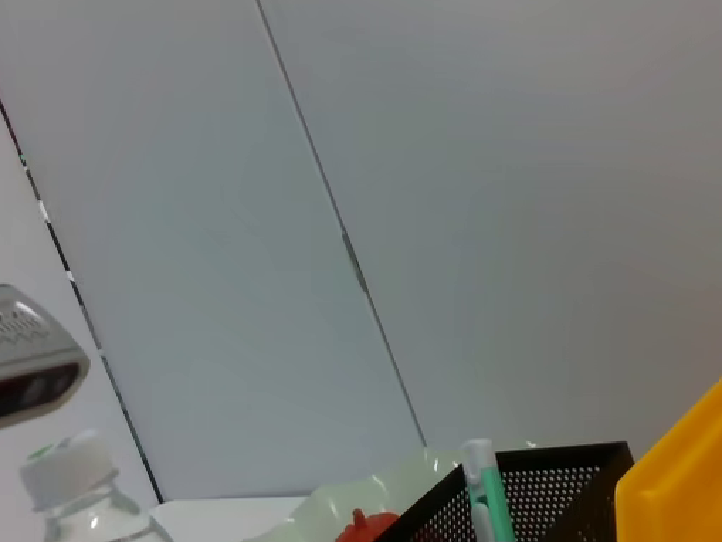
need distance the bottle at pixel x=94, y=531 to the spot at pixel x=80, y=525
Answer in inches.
0.2 in
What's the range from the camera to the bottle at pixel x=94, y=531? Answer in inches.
13.0 in
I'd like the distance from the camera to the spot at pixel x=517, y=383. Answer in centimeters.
59.8 cm
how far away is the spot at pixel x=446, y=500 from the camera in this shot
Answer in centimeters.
34.2 cm
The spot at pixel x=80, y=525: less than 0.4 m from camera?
Yes
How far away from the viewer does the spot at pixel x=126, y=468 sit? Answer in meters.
0.945 m
